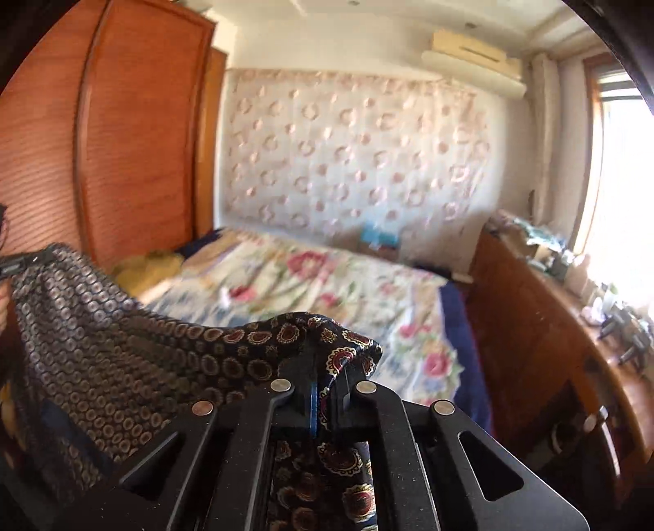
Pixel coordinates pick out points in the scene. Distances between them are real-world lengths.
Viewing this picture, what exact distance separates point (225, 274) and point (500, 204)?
2.15m

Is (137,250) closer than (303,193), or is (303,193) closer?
(137,250)

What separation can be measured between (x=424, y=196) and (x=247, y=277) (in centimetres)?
151.2

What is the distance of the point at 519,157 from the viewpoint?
147.4cm

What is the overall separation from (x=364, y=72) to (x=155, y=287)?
6.740 ft

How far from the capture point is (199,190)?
4.306 feet

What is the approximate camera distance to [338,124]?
1764 millimetres

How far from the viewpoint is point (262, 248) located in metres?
1.40

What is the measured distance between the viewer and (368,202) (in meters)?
2.00

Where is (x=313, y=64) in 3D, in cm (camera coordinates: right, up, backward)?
(-6.8, 172.0, -156.2)

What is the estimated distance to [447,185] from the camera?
1744 mm

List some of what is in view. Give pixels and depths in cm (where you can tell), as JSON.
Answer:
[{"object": "bed", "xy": [327, 286], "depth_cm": 114.3}, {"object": "cloth", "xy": [123, 368]}, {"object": "wooden sideboard", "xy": [552, 327]}]

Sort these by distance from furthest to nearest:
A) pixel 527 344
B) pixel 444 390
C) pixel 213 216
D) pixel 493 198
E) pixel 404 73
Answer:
pixel 213 216, pixel 493 198, pixel 404 73, pixel 527 344, pixel 444 390

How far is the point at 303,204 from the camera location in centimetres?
212.2

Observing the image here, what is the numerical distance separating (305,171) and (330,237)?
60.9 cm

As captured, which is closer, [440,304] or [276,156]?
[440,304]

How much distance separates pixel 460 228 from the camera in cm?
186.8

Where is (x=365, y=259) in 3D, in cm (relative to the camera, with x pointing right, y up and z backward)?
(25.5, 6.6, -145.5)
